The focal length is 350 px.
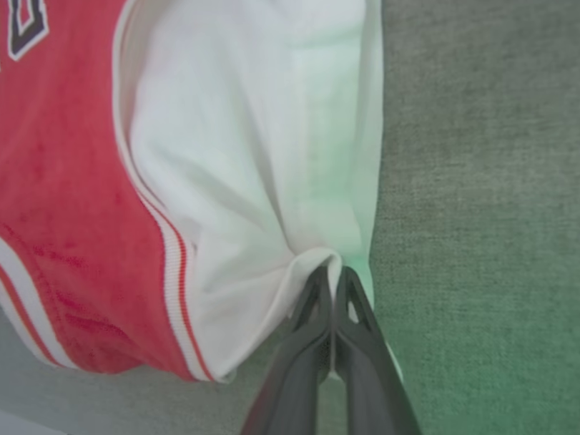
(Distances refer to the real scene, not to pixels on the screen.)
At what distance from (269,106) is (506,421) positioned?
0.368ft

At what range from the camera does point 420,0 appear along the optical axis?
0.318ft

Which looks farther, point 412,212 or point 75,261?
point 75,261

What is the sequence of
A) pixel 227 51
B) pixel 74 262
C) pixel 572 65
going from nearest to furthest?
pixel 572 65
pixel 227 51
pixel 74 262

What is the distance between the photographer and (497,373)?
0.094m

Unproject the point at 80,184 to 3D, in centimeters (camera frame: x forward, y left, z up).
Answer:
(15.2, 8.4, 1.3)

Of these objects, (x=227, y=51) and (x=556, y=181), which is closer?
(x=556, y=181)

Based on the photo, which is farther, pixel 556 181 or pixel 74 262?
pixel 74 262

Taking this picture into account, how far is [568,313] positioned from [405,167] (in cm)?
5.8

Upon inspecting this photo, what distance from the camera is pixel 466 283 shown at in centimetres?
9.6

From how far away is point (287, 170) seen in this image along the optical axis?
10.3 cm

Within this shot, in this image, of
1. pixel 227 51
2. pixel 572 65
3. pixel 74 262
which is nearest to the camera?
pixel 572 65

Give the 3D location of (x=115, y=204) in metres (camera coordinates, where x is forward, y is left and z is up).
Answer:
(0.140, 0.065, 0.005)

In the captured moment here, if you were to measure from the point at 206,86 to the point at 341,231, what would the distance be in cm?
6.0

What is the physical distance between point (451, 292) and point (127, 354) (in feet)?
0.420

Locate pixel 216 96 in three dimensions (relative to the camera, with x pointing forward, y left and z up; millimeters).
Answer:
(109, 22, 36)

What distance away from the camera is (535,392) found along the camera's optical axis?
9.0 centimetres

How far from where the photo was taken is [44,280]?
157 millimetres

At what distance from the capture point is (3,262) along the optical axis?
0.528ft

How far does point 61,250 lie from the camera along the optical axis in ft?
0.517

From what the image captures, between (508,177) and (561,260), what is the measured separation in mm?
25

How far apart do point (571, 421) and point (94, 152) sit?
0.603 ft

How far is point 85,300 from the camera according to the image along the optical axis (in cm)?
14.8
